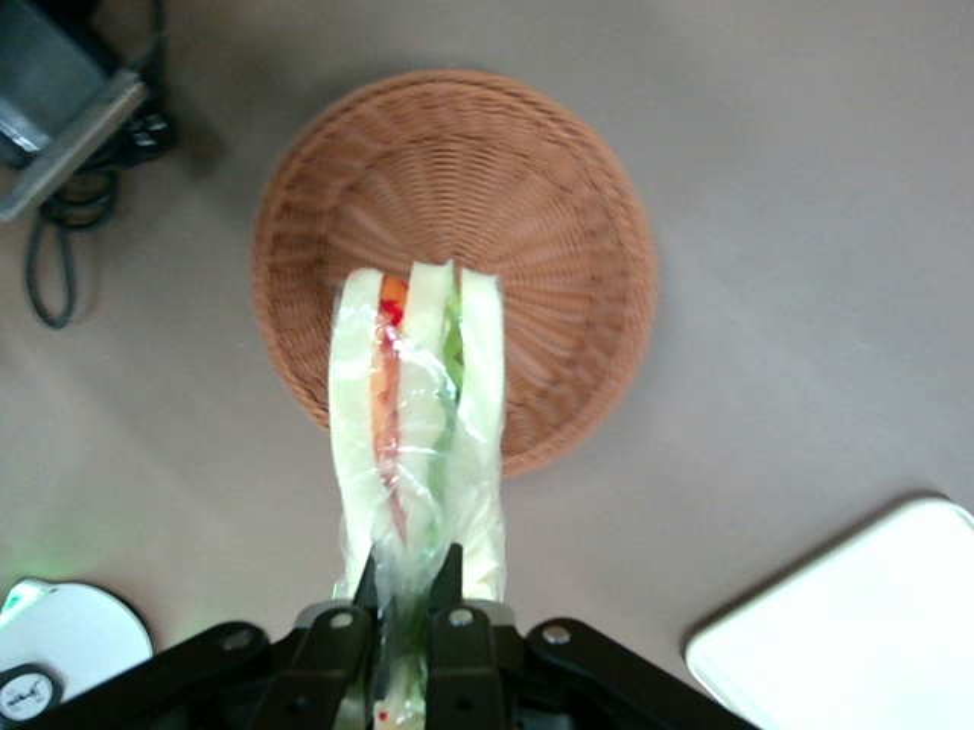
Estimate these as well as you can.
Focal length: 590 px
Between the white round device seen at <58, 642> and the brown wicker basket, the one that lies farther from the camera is the white round device.
